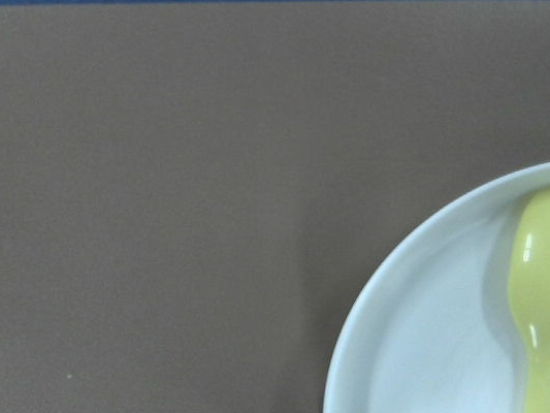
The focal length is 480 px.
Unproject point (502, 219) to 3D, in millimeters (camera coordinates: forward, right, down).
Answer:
(158, 76, 4)

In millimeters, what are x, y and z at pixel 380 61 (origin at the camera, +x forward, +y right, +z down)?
(161, 36, -49)

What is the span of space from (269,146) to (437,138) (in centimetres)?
5.7

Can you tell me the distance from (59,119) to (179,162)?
41 millimetres

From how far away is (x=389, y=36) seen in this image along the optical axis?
16.1 centimetres

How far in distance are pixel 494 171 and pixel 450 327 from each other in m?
0.056

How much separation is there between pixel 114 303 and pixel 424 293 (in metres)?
0.103

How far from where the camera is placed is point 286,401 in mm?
163

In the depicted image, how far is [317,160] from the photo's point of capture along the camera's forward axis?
0.161m

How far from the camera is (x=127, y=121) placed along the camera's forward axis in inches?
6.26

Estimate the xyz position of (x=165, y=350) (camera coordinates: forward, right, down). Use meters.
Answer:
(0.161, -0.036, 0.048)

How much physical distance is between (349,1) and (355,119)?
0.039m

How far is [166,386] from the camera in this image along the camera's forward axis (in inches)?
6.34

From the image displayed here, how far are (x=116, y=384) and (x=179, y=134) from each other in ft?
0.280

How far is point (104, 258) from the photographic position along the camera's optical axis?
160 mm

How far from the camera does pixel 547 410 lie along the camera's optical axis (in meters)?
0.158

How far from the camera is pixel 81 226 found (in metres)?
0.159

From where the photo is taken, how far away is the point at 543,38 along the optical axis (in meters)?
0.163
